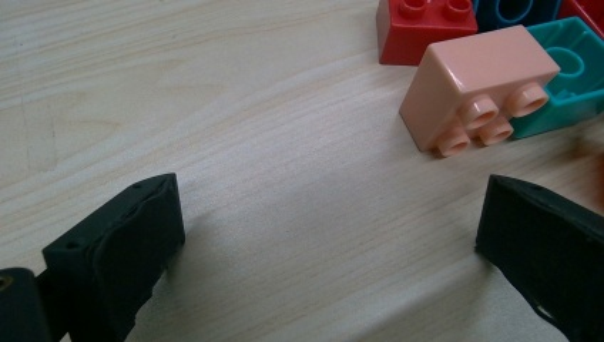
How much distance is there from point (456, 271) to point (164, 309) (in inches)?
3.44

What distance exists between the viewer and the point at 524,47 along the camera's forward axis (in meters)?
0.09

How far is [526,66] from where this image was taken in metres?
0.09

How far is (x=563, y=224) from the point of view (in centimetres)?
6.1

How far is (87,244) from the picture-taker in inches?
2.22

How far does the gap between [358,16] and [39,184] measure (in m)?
0.14

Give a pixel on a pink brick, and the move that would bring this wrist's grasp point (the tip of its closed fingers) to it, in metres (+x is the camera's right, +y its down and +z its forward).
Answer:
[477, 86], offset (0.038, -0.030, -0.031)

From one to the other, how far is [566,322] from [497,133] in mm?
60

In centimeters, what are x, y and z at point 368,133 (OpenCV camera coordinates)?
(2.5, -1.4, 11.5)

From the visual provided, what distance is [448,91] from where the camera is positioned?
0.09 metres

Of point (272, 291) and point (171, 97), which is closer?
point (272, 291)

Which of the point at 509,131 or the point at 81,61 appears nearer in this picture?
the point at 509,131

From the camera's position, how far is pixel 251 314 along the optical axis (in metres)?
0.09

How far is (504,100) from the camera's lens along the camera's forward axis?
0.295 ft

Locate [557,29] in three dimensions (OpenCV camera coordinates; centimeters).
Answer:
(8.8, -4.9, 10.6)

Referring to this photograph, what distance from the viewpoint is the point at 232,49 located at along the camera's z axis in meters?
0.13

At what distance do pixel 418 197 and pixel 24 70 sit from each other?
166 mm
